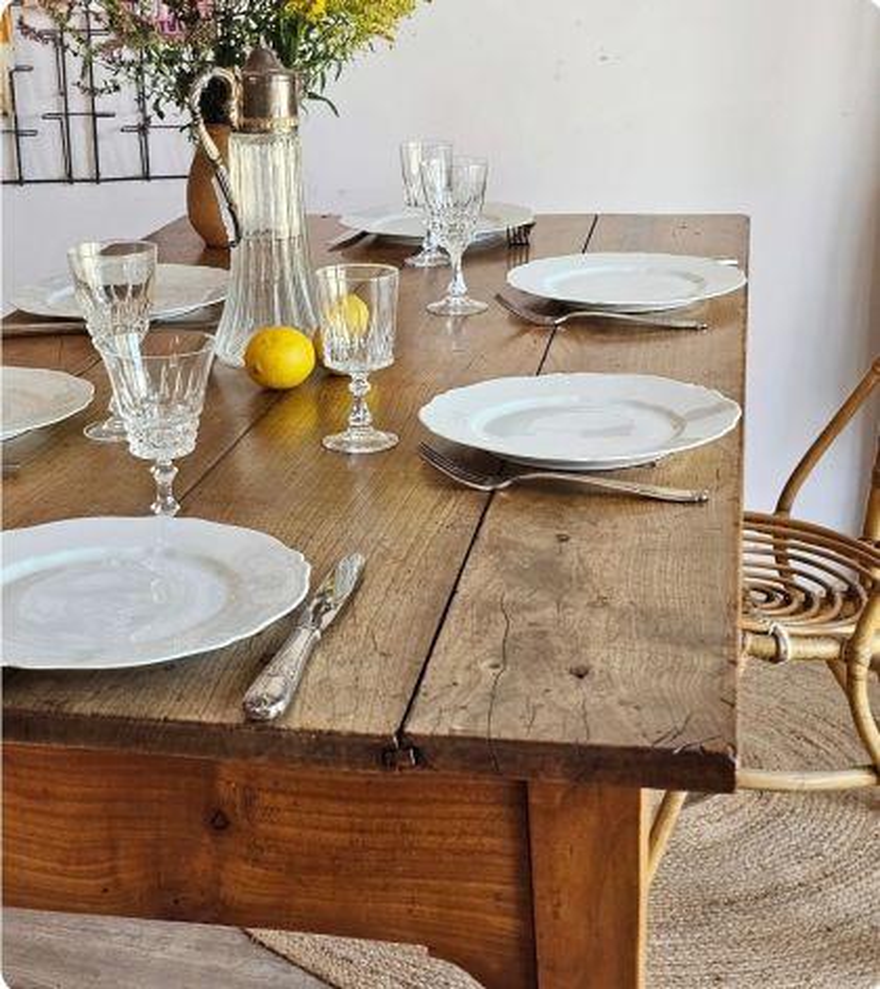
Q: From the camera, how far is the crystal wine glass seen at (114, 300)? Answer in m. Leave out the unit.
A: 1.95
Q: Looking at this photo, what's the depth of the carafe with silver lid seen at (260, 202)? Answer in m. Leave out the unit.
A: 2.08
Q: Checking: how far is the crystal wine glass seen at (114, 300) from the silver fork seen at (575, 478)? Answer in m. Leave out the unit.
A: 0.47
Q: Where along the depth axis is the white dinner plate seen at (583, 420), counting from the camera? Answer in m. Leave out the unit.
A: 1.83
